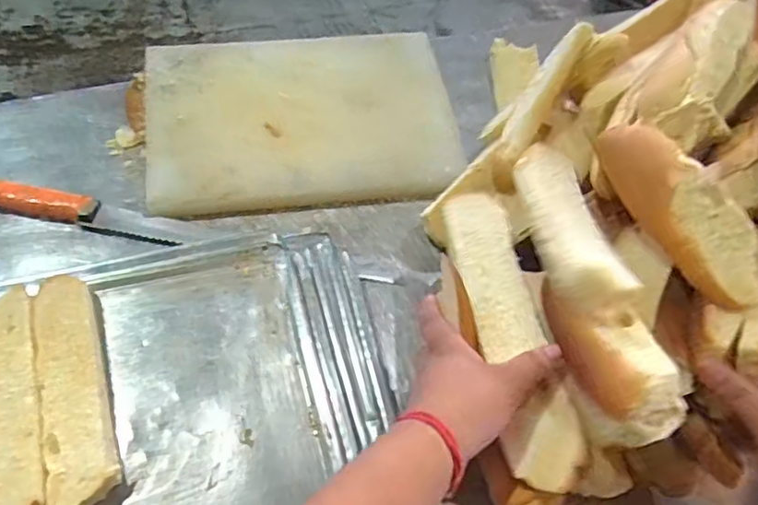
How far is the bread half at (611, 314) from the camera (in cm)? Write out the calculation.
Opposite edges: (541, 143), (646, 445)
Real span ≈ 20.8 cm
Span in pixels = √((646 − 541)² + (445 − 143)²) = 320 px
Focal length ≈ 610 px
Depth = focal length × real span / span in pixels = 610 × 20.8 / 320 = 39.6 cm
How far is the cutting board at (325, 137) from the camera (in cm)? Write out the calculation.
Opposite edges: (146, 135), (456, 119)
Real span ≈ 30.7 cm
Span in pixels = √((456 − 146)² + (135 − 119)²) = 310 px
Depth = focal length × real span / span in pixels = 610 × 30.7 / 310 = 60.4 cm
